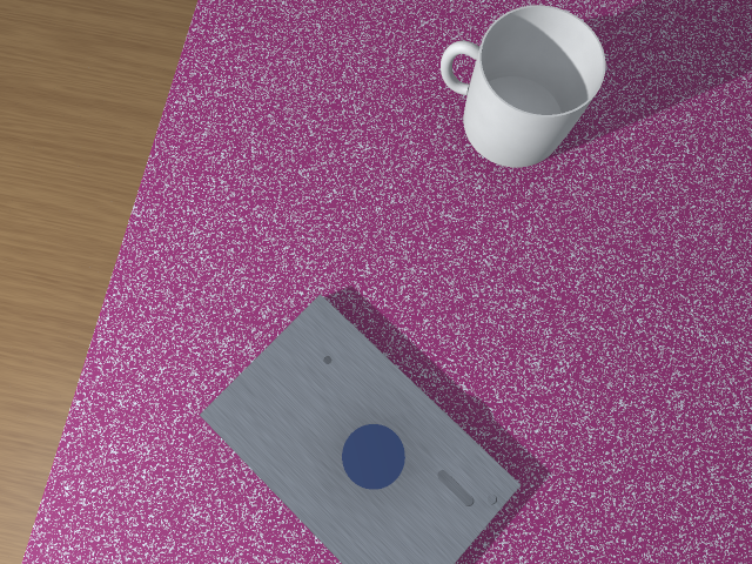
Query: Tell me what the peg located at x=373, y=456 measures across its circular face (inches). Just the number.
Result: 1.8
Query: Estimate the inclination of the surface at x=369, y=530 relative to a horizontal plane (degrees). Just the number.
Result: 0
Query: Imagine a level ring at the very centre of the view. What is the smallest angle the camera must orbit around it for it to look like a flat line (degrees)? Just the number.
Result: 76
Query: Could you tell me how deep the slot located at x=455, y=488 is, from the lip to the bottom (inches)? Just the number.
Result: 0.2
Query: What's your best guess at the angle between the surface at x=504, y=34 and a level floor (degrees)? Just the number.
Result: 90
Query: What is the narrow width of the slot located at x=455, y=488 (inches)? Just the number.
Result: 0.3
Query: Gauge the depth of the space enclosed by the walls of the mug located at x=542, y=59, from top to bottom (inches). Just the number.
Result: 3.6
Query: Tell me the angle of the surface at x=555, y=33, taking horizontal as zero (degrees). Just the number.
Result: 90
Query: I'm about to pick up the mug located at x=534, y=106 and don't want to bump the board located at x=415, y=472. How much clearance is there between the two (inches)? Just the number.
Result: 7.5
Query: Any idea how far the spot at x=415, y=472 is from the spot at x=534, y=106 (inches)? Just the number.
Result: 13.3
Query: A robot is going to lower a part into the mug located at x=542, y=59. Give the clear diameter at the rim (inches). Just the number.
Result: 3.6
